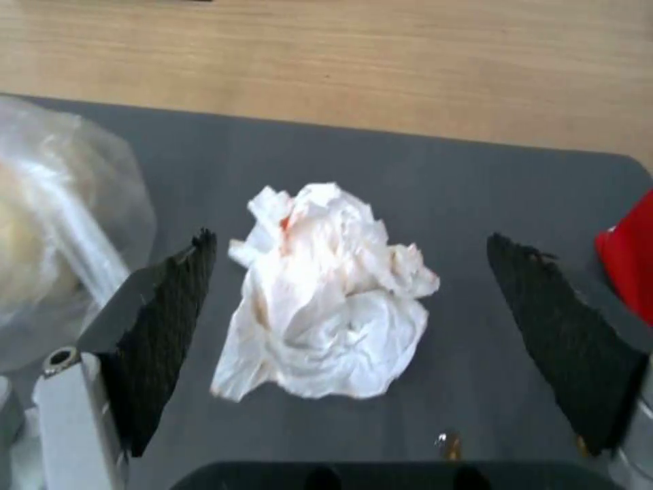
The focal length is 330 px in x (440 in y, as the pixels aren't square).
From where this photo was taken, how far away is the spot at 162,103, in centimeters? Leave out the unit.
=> 27.2
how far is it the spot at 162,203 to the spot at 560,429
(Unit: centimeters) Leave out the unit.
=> 25.0
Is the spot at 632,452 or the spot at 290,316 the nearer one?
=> spot at 632,452
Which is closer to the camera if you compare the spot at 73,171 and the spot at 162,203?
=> spot at 73,171
